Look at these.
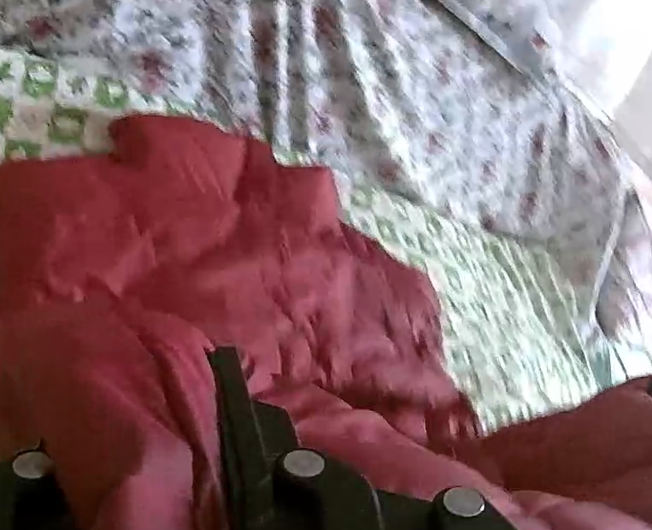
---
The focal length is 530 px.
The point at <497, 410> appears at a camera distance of 60.7 cm.
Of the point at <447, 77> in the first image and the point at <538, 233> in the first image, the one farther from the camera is the point at <538, 233> in the first image.
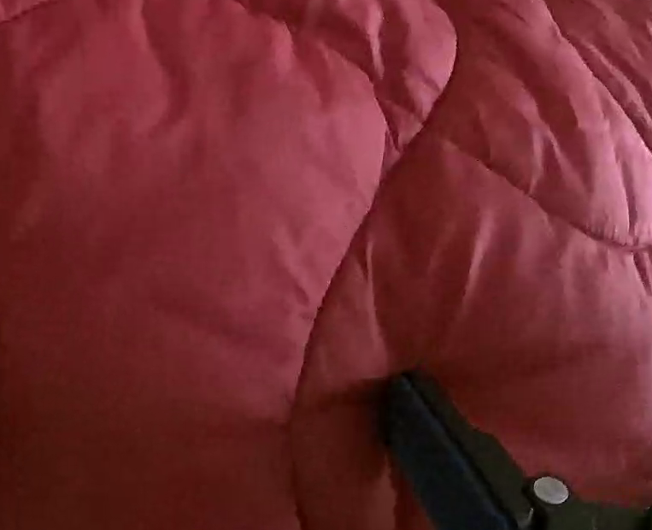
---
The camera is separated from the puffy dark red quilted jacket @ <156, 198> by 9.5 cm.
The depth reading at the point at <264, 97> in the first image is 61.5 cm.
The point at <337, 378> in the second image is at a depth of 10.0 cm.
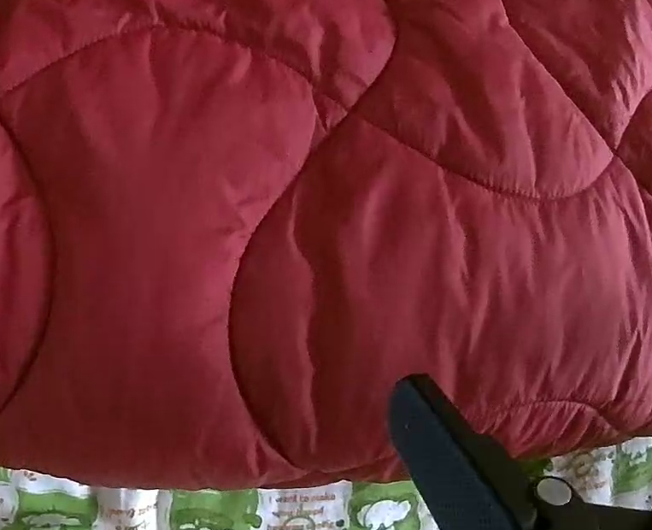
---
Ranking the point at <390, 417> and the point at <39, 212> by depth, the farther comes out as the point at <39, 212>.
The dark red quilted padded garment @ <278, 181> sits 17.7 cm from the camera.
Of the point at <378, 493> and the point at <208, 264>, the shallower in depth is the point at <208, 264>.
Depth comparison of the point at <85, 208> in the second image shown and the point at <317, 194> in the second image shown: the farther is the point at <317, 194> in the second image shown.
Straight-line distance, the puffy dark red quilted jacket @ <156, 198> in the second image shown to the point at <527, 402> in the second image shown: 9.1 cm.
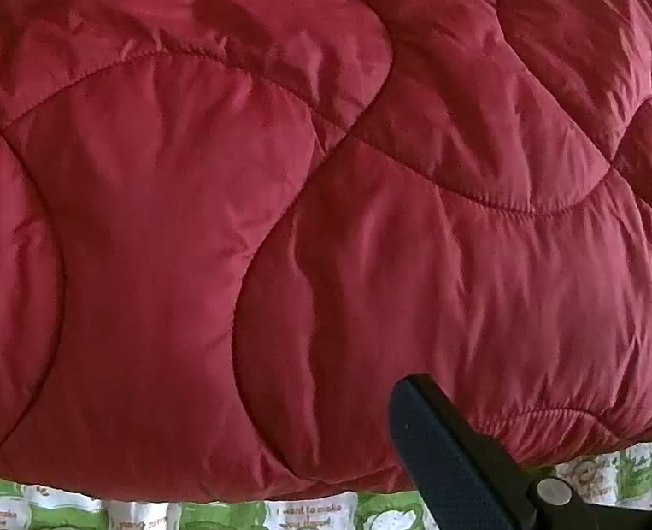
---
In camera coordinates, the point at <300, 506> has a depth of 23.1 cm.
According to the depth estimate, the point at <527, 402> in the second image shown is 11.1 cm from the camera.
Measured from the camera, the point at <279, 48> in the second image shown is 12.3 cm away.
